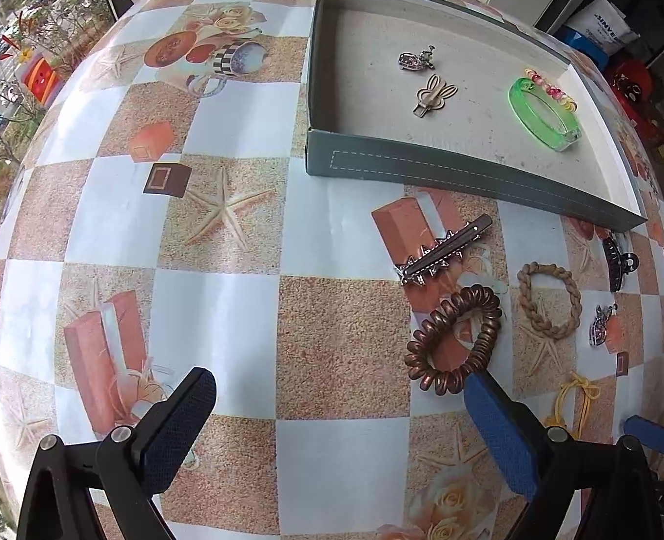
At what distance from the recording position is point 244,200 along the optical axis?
0.146m

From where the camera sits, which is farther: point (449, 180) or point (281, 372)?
point (449, 180)

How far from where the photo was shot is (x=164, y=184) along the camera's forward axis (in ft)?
0.456

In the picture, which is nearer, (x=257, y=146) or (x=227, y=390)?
(x=227, y=390)

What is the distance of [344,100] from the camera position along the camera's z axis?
0.169m

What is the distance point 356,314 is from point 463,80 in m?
0.203

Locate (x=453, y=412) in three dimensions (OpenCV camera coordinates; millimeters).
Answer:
(61, 71, 131)

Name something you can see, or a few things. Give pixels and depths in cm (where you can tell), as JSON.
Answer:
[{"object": "brown spiral hair tie", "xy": [454, 338]}, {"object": "green bangle", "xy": [544, 114]}, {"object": "grey tray", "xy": [458, 172], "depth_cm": 14.1}]

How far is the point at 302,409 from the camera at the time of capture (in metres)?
0.124

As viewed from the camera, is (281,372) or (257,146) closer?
(281,372)

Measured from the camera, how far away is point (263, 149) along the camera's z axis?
15.5cm

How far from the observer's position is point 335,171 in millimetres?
150

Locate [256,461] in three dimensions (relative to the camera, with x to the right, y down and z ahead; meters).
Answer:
(-0.035, 0.087, 0.115)

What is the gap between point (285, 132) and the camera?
160 millimetres

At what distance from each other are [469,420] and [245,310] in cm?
12.6

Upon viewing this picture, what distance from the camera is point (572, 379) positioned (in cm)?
14.2

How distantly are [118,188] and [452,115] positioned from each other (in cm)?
21.4

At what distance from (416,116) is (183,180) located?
145 mm
